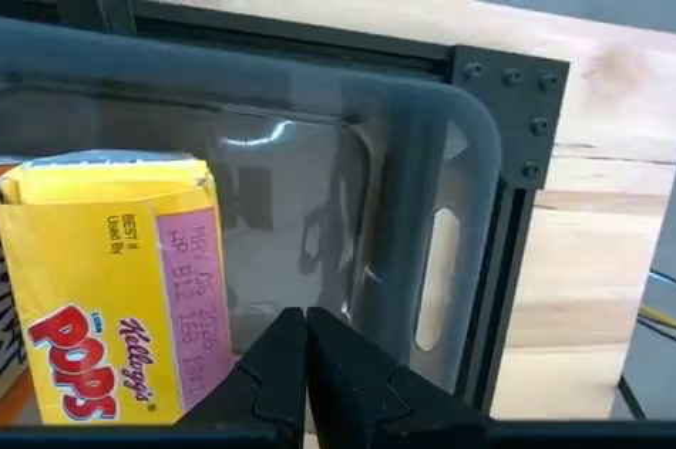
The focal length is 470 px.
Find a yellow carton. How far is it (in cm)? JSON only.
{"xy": [107, 213], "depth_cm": 9.1}
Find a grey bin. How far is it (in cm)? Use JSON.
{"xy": [345, 149], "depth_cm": 22.7}
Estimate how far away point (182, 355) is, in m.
0.102
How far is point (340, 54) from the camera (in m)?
0.204
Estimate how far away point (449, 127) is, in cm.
21.1
